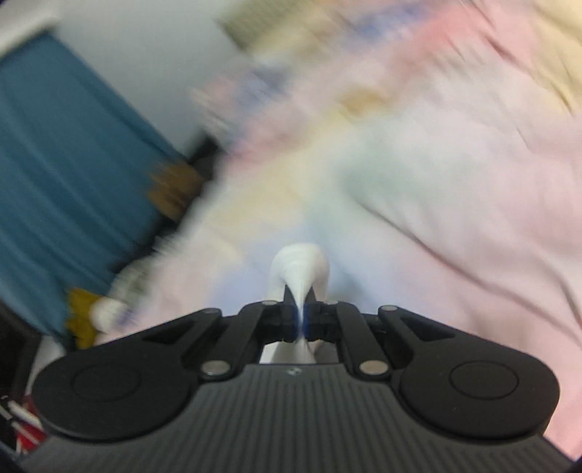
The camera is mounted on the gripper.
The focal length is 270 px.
I want to know how far pixel (473, 280) is from the camera. (Unit: cm) Leave out the unit.
14.7

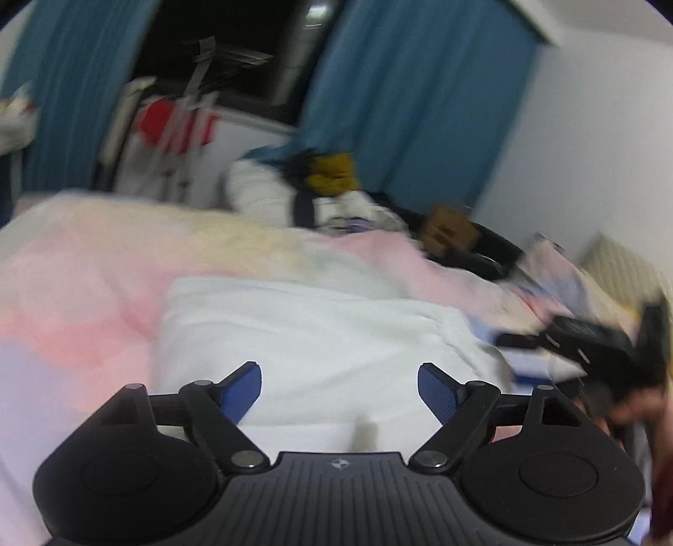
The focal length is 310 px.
I want to know how far pixel (556, 266) is from the camera. (Unit: cm) Leave out the unit.
114.2

